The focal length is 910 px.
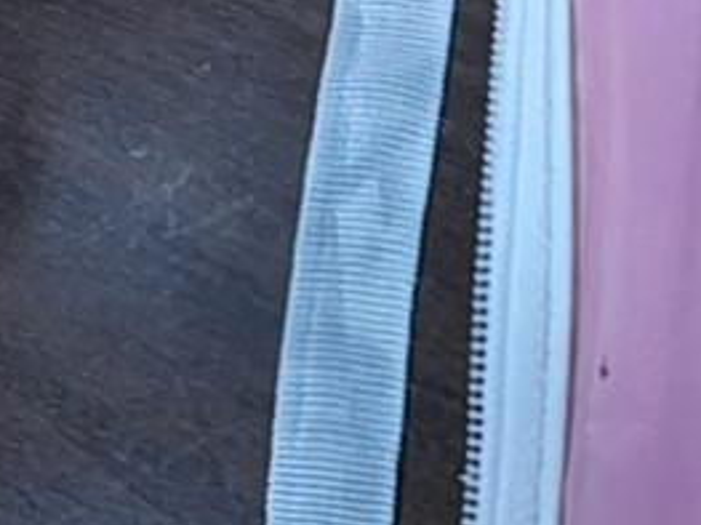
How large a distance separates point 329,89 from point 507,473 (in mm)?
65

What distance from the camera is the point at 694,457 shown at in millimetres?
121

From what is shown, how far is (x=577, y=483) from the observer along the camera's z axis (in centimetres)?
12.3

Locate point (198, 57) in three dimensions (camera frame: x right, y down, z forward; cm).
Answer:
(-2.6, -3.4, 14.8)

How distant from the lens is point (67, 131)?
15.1 centimetres

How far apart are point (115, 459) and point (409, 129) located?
2.73 inches

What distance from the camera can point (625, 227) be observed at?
128mm

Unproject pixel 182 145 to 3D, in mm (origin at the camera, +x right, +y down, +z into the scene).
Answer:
(-28, -19, 146)

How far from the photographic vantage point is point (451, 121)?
138 mm

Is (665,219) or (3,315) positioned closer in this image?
(665,219)

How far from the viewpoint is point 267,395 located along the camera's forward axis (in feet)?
0.447

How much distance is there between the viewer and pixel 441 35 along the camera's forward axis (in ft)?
0.461

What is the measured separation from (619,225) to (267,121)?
2.26 inches

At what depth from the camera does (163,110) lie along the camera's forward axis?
0.485 ft

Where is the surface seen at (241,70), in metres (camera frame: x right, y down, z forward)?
(-0.018, -0.031, 0.146)

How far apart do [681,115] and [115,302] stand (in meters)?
0.093

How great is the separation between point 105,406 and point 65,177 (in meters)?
0.039

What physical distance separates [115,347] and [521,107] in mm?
74

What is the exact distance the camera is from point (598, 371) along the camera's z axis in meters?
0.126
